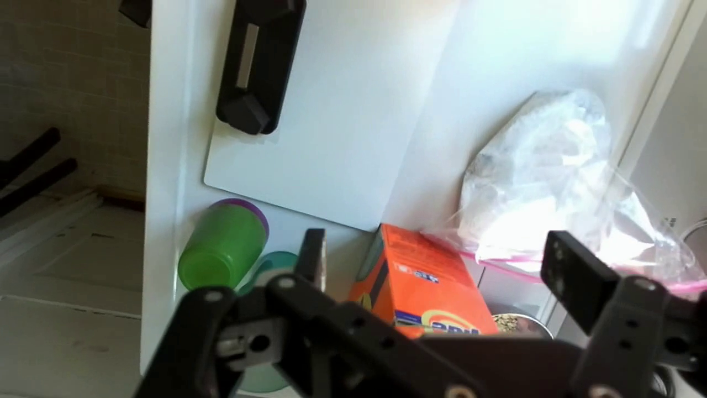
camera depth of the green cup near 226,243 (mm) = 383
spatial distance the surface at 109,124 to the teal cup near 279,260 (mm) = 1183
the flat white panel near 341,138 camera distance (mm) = 430
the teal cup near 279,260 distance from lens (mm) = 458
